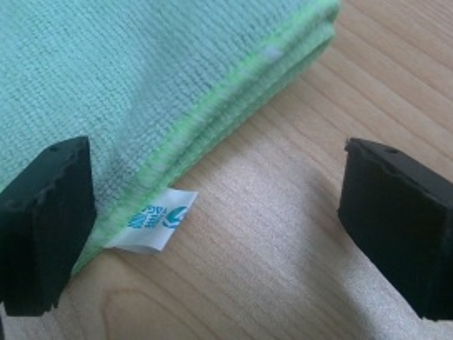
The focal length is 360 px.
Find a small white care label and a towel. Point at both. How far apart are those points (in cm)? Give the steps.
Small white care label: pixel (144, 235), depth ≈ 9.4 cm
Towel: pixel (125, 44), depth ≈ 10.2 cm
Difference in the image plane ≈ 5.2 cm
Depth difference = 10.2 − 9.4 = 0.8 cm
Distance = √(difference in the image plane² + depth difference²) = √(5.2² + 0.8²) = 5.3 cm
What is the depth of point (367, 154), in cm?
8.1
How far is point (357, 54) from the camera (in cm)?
13.0
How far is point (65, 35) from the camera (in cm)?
10.5
